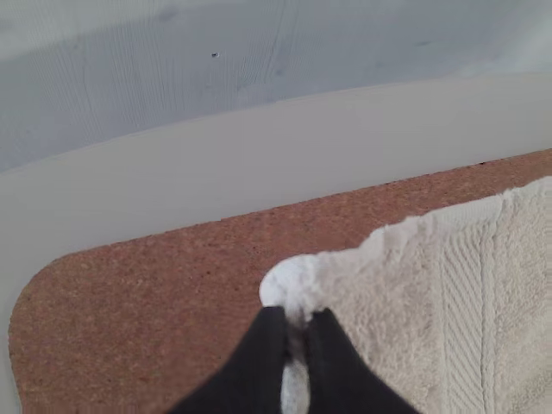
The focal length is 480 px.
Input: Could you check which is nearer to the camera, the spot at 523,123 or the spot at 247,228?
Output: The spot at 247,228.
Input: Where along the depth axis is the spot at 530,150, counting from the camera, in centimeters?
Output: About 21.5 centimetres.
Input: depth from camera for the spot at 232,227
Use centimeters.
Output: About 17.9 centimetres.
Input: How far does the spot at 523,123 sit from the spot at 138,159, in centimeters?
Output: About 18.9 centimetres.
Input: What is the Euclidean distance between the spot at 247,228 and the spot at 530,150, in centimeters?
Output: About 14.7 centimetres.
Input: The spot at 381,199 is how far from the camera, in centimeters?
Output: About 19.2 centimetres.
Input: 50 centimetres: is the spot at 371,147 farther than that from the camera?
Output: No.
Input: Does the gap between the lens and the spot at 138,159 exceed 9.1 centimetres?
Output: Yes.
